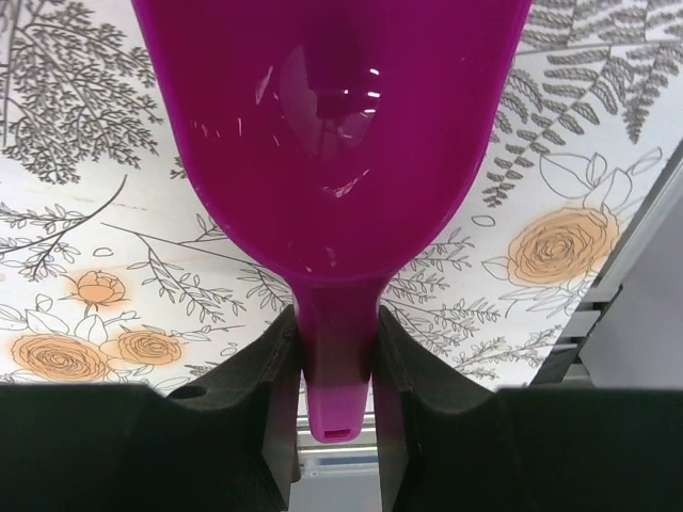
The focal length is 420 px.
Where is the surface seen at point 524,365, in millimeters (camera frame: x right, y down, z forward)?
(95, 54, 216)

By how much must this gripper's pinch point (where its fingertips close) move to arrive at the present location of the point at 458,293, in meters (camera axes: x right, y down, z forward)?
(0.049, -0.006, 0.023)

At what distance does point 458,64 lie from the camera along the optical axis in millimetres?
77

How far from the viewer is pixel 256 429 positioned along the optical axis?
6.4cm

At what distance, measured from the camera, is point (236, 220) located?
9.0 cm

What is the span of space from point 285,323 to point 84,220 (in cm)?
7.5

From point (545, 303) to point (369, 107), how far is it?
13.9 centimetres

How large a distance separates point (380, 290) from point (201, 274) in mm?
77

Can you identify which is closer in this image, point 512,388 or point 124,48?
point 512,388

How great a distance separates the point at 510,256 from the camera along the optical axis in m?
0.160

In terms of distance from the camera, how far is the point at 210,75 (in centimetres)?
7.3

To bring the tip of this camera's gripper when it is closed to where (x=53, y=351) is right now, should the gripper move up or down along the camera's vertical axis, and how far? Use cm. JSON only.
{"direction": "down", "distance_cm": 2.0}

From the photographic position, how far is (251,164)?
0.084 metres

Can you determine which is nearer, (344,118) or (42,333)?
(344,118)

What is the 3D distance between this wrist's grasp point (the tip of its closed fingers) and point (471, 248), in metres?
0.055

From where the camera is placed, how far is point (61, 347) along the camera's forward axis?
0.587ft

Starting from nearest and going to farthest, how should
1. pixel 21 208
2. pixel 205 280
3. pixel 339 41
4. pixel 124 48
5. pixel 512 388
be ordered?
pixel 512 388, pixel 339 41, pixel 124 48, pixel 21 208, pixel 205 280

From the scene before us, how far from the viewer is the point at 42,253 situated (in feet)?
0.467

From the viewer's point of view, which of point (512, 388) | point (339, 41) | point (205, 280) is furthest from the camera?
point (205, 280)

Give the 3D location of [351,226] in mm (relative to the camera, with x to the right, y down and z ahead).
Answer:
(2, -7, 91)

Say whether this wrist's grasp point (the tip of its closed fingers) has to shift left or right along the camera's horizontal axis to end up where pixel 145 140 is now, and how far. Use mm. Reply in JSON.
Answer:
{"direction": "left", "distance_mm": 54}

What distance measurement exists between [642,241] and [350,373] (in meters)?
0.133

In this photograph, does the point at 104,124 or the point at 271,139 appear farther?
the point at 104,124

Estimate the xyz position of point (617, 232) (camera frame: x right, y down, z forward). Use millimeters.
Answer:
(103, -11, 155)

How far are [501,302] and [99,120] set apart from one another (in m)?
0.159

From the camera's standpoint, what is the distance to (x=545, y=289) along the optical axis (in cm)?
17.5
